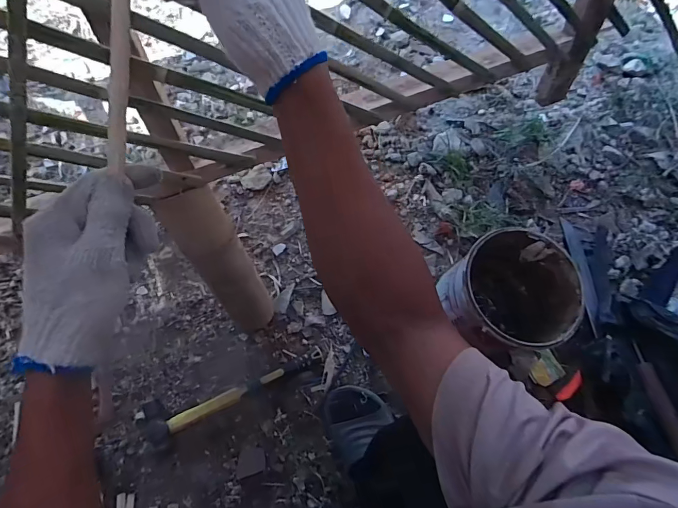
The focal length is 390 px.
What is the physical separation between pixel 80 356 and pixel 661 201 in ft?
3.574

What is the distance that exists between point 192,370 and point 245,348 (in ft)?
0.335

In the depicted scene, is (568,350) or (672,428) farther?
(568,350)

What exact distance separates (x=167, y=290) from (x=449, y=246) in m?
0.564

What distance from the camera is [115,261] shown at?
0.917 feet

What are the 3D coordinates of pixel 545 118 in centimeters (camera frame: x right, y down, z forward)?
(47.3, -31.2, 91.2)

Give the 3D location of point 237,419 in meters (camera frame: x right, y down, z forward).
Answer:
(-0.181, 0.294, 0.694)

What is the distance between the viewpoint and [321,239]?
32.9 cm

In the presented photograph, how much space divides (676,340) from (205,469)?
82.2 cm

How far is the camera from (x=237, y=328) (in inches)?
28.59

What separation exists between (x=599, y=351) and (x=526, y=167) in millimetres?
399

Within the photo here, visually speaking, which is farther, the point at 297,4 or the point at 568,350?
the point at 568,350

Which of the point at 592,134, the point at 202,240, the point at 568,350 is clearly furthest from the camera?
the point at 592,134

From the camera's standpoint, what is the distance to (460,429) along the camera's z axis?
0.263m

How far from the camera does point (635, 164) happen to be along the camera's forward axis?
891mm

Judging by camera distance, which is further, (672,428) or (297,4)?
(672,428)

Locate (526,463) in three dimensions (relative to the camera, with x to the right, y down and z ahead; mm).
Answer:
(114, 128, 241)

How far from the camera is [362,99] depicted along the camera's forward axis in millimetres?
538

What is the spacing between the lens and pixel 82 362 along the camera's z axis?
0.289 m

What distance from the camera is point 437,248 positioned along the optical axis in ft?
2.606

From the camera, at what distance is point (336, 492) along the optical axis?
0.652 metres

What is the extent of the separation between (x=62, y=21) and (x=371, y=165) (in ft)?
1.974

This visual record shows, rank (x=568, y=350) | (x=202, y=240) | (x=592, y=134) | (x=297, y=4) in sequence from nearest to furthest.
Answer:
(x=297, y=4) < (x=202, y=240) < (x=568, y=350) < (x=592, y=134)
